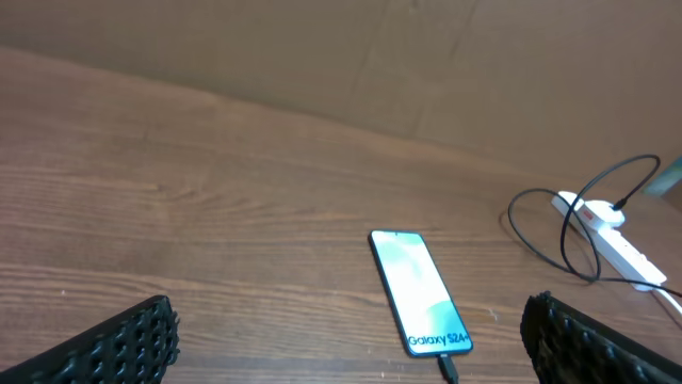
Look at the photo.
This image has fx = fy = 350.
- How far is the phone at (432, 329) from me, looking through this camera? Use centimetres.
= 34.9
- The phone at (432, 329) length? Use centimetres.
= 15.5
